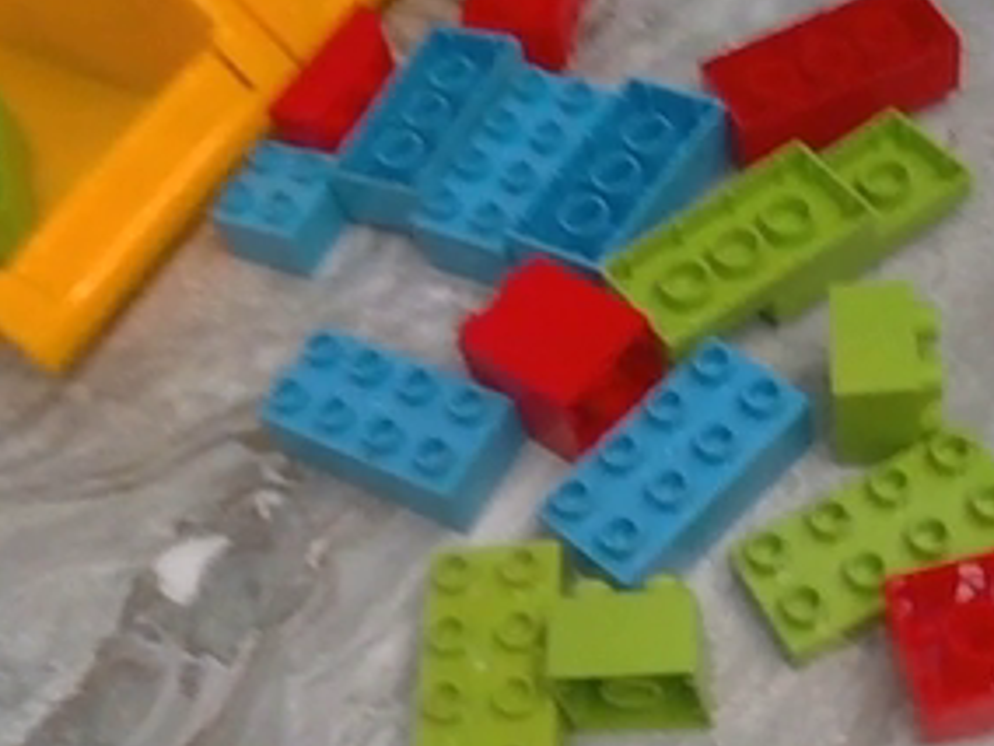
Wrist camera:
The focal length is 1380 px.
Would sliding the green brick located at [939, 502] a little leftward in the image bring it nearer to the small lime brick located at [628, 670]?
yes

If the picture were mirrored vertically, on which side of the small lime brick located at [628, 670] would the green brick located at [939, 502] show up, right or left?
right

